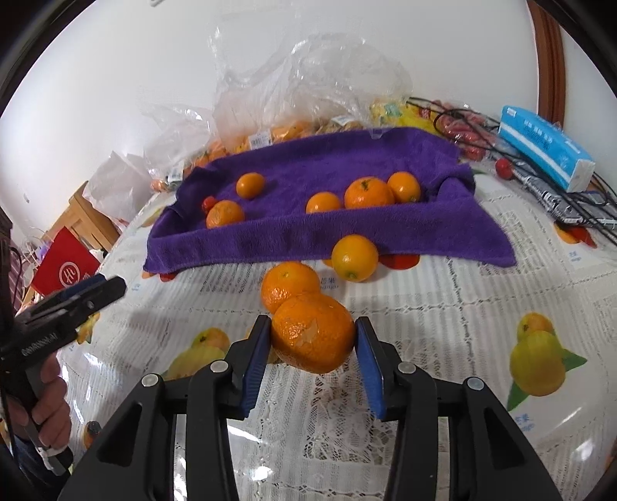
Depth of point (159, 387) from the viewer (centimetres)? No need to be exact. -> 6
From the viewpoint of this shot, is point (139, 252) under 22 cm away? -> Nope
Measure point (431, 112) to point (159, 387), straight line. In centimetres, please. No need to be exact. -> 48
